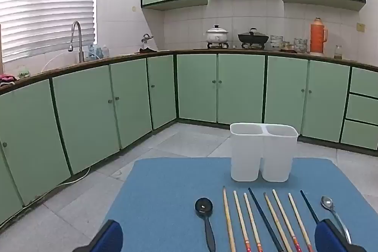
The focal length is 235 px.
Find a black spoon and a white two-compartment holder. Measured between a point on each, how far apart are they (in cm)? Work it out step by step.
Black spoon: pixel (207, 221), depth ≈ 42.3 cm
White two-compartment holder: pixel (263, 152), depth ≈ 52.1 cm
Gap across the image ≈ 17.8 cm
Depth gap = 52.1 − 42.3 = 9.8 cm
Total distance = √(gap across the image² + depth gap²) = √(17.8² + 9.8²) = 20.3 cm
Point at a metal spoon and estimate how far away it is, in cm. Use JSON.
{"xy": [332, 209], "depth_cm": 44.1}
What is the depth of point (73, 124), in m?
1.316
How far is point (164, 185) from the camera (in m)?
0.535
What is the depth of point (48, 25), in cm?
129.3
